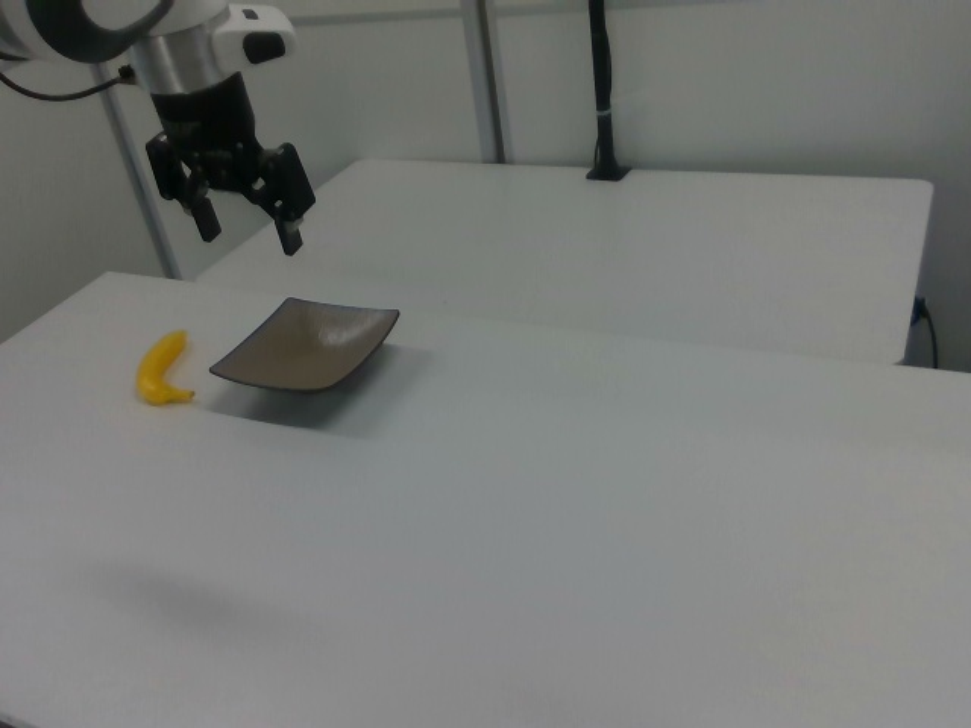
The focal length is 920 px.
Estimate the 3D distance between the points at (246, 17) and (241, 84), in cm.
5.3
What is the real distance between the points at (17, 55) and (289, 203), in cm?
23.1
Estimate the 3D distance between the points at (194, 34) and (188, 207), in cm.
19.1
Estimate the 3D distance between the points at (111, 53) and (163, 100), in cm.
10.7
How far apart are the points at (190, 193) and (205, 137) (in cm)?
8.9
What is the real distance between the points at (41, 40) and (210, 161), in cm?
20.4
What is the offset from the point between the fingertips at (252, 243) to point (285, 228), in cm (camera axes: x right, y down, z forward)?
4.0, -0.8, -4.1
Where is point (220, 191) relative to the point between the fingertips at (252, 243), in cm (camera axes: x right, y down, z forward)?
-1.7, -4.0, -4.3
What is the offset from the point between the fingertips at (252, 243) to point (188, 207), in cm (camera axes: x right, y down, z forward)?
-5.4, -3.1, -1.8
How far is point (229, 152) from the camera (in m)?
0.781
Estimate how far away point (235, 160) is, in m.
0.785
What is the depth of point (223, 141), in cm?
75.8
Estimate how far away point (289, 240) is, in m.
0.832
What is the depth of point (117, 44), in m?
0.629
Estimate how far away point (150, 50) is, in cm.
69.6
